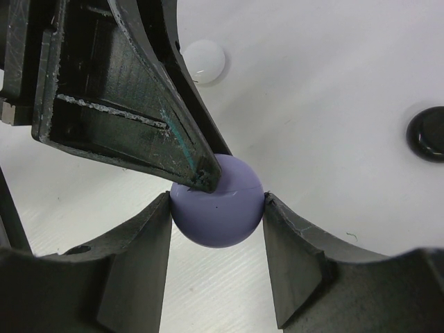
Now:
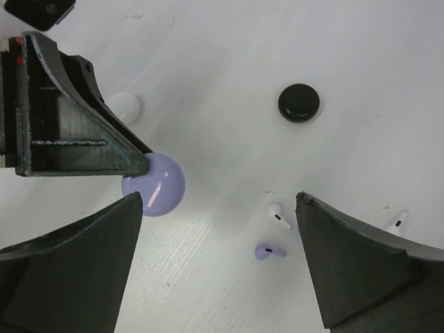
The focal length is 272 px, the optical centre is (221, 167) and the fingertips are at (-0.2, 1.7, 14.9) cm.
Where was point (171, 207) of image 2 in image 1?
[236, 239]
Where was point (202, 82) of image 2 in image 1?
[311, 59]
